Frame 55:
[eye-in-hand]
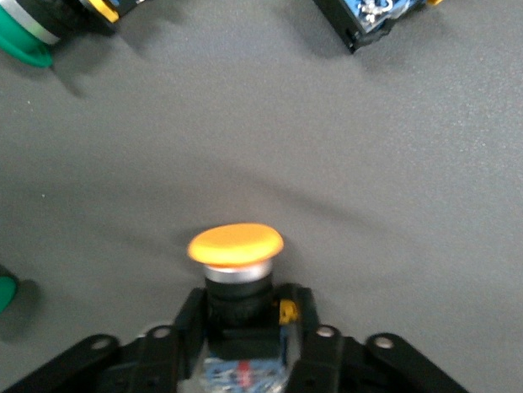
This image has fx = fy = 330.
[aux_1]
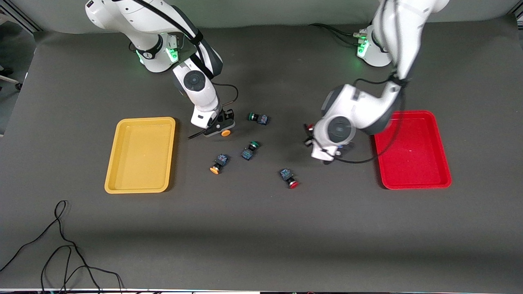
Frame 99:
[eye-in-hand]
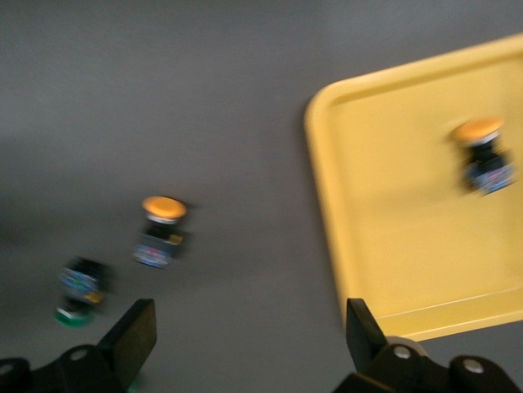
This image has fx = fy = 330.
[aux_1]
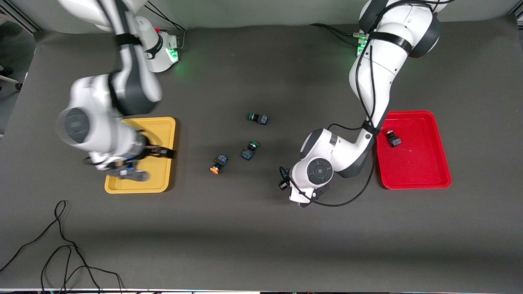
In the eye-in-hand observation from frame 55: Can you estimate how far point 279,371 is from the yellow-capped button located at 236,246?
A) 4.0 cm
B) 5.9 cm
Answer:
B
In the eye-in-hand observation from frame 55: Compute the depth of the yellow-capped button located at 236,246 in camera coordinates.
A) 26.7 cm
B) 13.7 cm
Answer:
B
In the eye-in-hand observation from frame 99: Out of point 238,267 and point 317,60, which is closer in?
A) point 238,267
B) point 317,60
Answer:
B
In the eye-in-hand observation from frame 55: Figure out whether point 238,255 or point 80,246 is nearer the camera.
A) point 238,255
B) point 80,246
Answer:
A
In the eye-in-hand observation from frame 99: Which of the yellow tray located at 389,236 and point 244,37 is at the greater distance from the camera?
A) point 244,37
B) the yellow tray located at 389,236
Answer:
B
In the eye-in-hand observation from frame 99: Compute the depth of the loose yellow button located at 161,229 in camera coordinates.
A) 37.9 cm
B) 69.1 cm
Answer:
A
